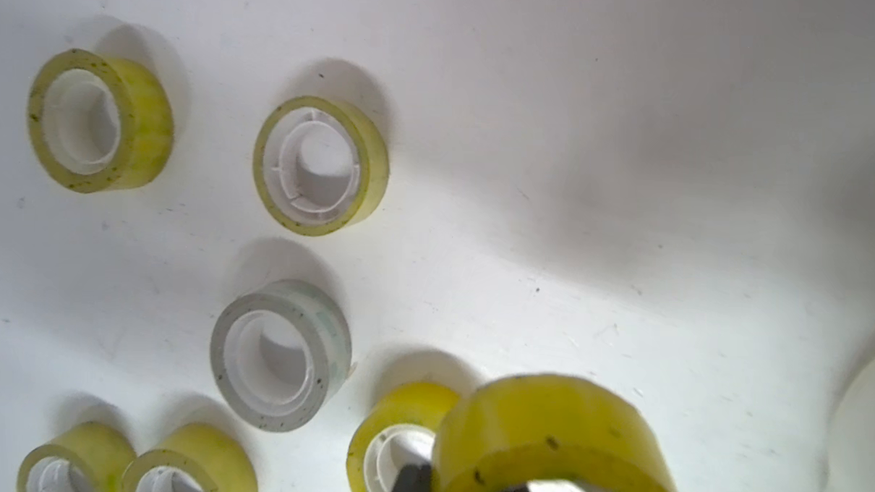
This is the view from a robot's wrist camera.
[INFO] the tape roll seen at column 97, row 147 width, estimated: 5.1 cm
